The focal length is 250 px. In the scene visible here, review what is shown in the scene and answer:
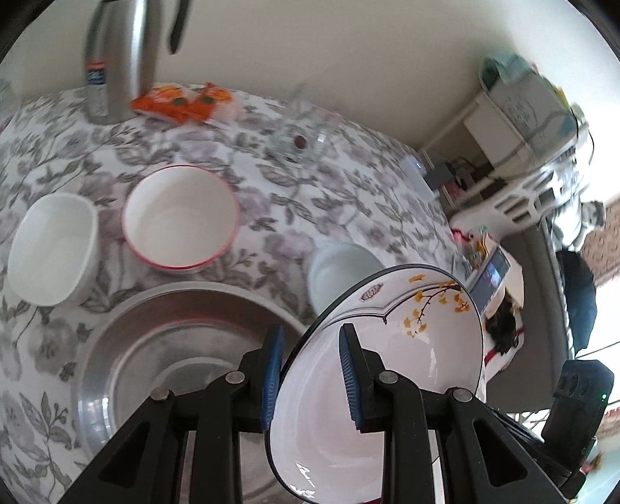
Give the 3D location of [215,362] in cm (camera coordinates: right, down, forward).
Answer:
(-8.3, 9.6, 19.2)

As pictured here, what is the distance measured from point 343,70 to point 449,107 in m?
0.328

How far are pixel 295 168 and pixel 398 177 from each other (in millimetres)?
256

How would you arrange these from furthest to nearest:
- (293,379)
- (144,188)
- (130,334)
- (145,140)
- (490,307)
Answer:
(490,307) > (145,140) > (144,188) > (130,334) > (293,379)

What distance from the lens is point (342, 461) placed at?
128 mm

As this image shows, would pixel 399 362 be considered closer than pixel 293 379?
No

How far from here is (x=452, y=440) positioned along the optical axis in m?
0.050

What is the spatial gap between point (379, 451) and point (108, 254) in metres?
0.317

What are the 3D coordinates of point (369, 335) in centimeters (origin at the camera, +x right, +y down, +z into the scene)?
(4.0, 5.5, 15.5)

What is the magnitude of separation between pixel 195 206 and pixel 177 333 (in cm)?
14.6

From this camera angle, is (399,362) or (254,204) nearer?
(399,362)

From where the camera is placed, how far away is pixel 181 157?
0.291 m

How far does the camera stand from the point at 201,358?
0.187 m

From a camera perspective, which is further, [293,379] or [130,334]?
[130,334]

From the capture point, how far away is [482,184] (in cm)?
49.4

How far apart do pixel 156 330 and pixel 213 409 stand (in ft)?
0.494

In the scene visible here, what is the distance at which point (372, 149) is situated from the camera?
50.9cm

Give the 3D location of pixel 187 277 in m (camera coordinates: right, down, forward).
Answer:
(-0.129, 0.026, 0.239)

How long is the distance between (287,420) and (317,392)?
29mm

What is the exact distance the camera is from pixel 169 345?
17.7cm

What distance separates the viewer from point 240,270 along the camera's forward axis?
0.270m

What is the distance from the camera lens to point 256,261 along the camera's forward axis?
284 mm

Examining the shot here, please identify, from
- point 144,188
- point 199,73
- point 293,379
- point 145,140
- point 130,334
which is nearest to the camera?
point 293,379
